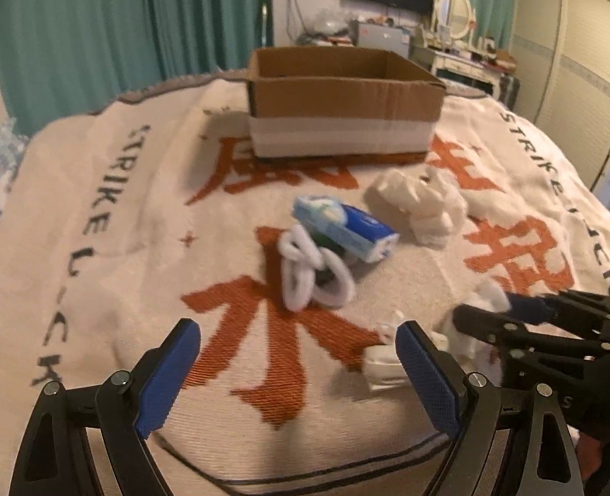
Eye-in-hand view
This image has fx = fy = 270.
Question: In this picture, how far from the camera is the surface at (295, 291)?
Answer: 7.4 inches

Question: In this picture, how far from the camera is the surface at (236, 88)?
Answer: 17.5 inches

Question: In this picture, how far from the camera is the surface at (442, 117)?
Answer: 15.8 inches

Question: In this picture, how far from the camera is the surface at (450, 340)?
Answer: 6.1 inches

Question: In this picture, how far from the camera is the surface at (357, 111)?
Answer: 9.5 inches

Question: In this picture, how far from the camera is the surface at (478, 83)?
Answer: 67.3 inches

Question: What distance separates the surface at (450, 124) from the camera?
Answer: 15.5 inches

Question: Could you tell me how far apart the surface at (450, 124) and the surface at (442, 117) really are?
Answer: 0.8 inches

